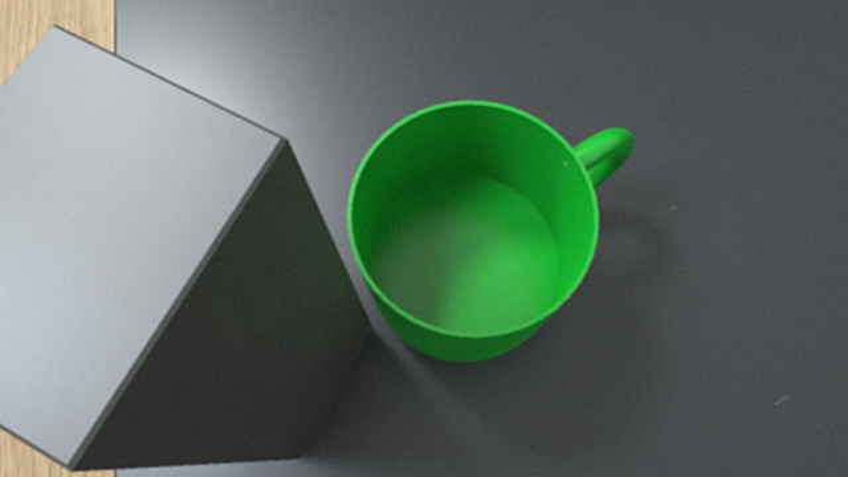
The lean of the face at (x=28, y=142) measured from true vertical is 90°.
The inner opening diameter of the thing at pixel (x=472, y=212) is 81 mm.
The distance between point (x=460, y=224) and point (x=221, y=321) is 174 mm.
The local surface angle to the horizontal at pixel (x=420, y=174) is 88°.
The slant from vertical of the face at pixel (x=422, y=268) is 90°.
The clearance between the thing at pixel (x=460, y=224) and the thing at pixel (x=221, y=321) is 5 mm.
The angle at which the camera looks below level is 72°.
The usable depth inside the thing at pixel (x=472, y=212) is 61 mm.
